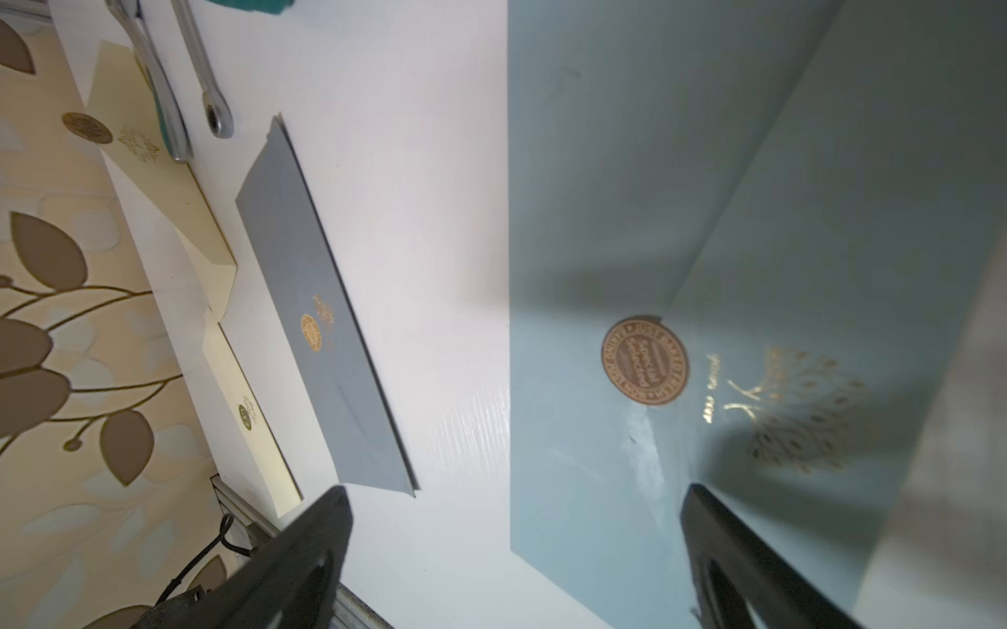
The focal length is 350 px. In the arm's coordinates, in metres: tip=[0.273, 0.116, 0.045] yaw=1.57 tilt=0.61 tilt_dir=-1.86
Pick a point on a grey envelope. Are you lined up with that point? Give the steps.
Grey envelope: pixel (274, 199)
Where the gripper would land if lowered vertically: (582, 422)
Error right in the image ~ -0.226 m
Error up in the image ~ 0.070 m
Image right, in the arm's axes = (cos(yaw), sin(yaw)) = (cos(1.57), sin(1.57)) = (0.001, 1.000)
Image up, in the arm's axes = (-sin(yaw), cos(yaw)) = (-1.000, 0.001)
Move = error right * image right + error up * image up = -0.226 * (0.001, 1.000) + 0.070 * (-1.000, 0.001) = (-0.070, -0.226) m
New position = tip + move = (0.273, 0.116) + (-0.070, -0.226) = (0.203, -0.110) m
Length of the move = sqrt((-0.070)**2 + (-0.226)**2) = 0.237 m
Lined up (within 0.02 m)? 0.237 >= 0.02, so no
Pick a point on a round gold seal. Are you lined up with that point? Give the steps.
Round gold seal: pixel (645, 359)
Where the gripper would land if lowered vertically: (582, 422)
Error right in the image ~ 0.019 m
Error up in the image ~ 0.029 m
Image right, in the arm's axes = (cos(yaw), sin(yaw)) = (cos(1.57), sin(1.57)) = (0.001, 1.000)
Image up, in the arm's axes = (-sin(yaw), cos(yaw)) = (-1.000, 0.001)
Move = error right * image right + error up * image up = 0.019 * (0.001, 1.000) + 0.029 * (-1.000, 0.001) = (-0.029, 0.019) m
New position = tip + move = (0.273, 0.116) + (-0.029, 0.019) = (0.244, 0.135) m
Length of the move = sqrt((-0.029)**2 + 0.019**2) = 0.035 m
Lined up (within 0.02 m)? 0.035 >= 0.02, so no
